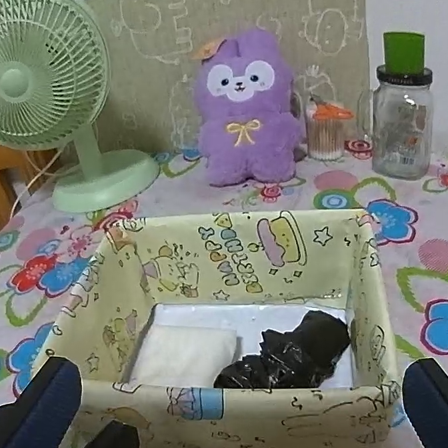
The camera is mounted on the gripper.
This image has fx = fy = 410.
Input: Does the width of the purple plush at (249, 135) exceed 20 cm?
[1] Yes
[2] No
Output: 2
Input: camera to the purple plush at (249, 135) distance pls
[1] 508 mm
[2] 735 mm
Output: 1
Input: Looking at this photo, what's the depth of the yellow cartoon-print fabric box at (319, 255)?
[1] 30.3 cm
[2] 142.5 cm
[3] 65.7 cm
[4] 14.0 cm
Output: 1
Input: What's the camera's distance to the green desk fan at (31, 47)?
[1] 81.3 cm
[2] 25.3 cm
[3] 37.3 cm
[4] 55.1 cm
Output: 3
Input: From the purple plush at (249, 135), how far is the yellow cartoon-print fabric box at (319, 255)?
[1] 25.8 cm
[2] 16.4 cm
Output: 1
